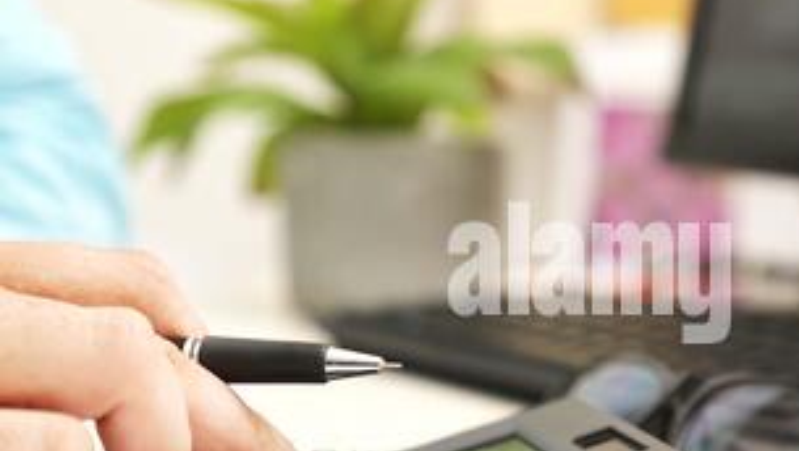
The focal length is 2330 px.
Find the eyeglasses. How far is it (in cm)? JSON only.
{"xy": [747, 433], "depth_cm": 74.6}
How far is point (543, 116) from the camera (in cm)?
154.5
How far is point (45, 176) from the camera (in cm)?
105.8
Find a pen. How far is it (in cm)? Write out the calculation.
Pixel: (278, 360)
Edge pixels: (168, 339), (396, 368)
Size in pixels = √((396 − 168)² + (368 − 339)²) = 230 px
Actual size ≈ 6.4 cm
Distance = focal length × actual size ÷ size in pixels = 2330 × 6.4 ÷ 230 = 64.8 cm
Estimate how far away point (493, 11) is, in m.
1.76
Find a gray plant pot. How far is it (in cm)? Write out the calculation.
Pixel: (381, 216)
Edge pixels: (289, 253), (499, 163)
Size in pixels = √((499 − 289)² + (253 − 163)²) = 228 px
Actual size ≈ 11.8 cm
Distance = focal length × actual size ÷ size in pixels = 2330 × 11.8 ÷ 228 = 120.6 cm
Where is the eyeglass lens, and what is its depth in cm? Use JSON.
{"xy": [763, 441], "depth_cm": 74.0}
